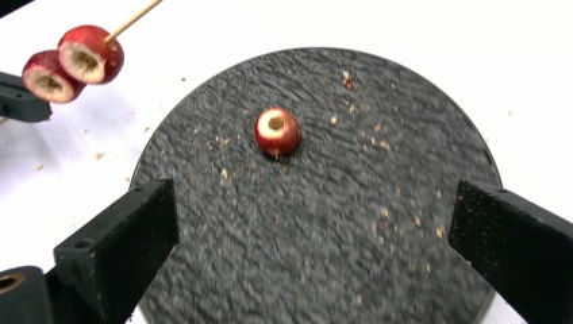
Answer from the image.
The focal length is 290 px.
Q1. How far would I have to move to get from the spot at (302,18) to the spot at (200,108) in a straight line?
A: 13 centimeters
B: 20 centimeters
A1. A: 13 centimeters

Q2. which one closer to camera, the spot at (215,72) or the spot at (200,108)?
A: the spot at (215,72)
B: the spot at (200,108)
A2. B: the spot at (200,108)

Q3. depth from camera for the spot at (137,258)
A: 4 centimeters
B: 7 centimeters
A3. B: 7 centimeters

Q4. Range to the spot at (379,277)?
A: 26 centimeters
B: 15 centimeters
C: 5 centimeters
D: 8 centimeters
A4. B: 15 centimeters

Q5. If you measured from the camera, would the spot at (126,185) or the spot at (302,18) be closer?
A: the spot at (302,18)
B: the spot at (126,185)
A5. B: the spot at (126,185)

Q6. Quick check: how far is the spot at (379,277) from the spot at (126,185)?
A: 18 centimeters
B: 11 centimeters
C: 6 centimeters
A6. A: 18 centimeters

